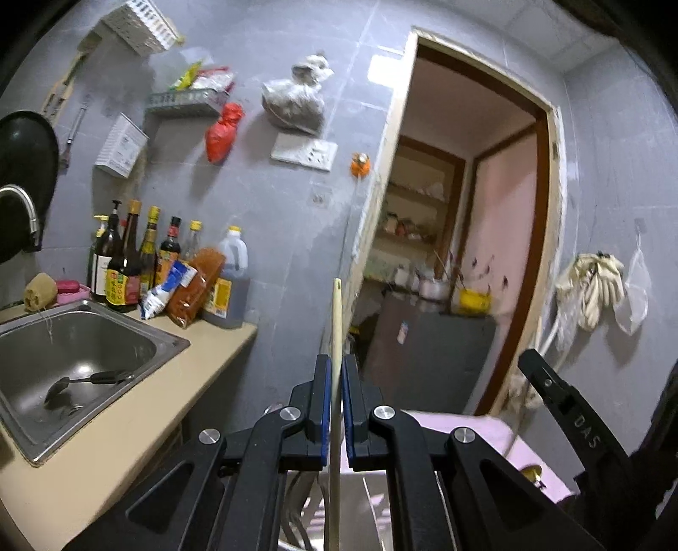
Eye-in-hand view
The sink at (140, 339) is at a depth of 42.7 centimetres.
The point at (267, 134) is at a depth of 63.1 centimetres.
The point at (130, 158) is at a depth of 47.9 centimetres.
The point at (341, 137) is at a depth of 64.2 centimetres.
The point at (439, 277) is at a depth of 193.4 centimetres.
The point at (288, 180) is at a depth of 65.7 centimetres.
